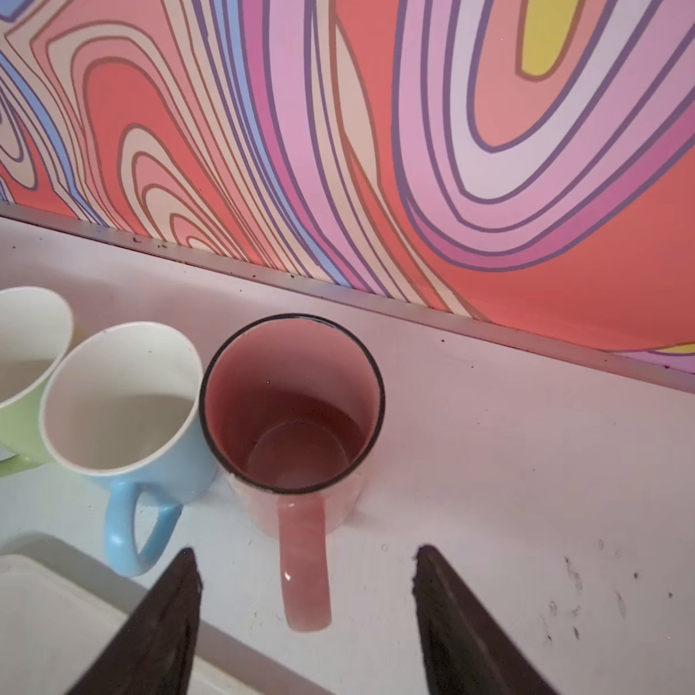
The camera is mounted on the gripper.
<question>Was the camera aimed too far left to have the handle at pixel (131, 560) centred? Format: JSON</question>
<answer>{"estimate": "no"}</answer>
<question>To keep the handle in the shot while discarding one half, left or right, which half goes? Format: JSON</question>
<answer>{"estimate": "right"}</answer>
<question>Nudging the blue mug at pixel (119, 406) so it sits nearer the image's vertical centre line means moving it which way, right or left? Format: JSON</question>
<answer>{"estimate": "right"}</answer>
<question>To close the horizontal gap between the blue mug and the gripper by moving only the blue mug, should it be shifted right or left? Format: JSON</question>
<answer>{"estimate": "right"}</answer>
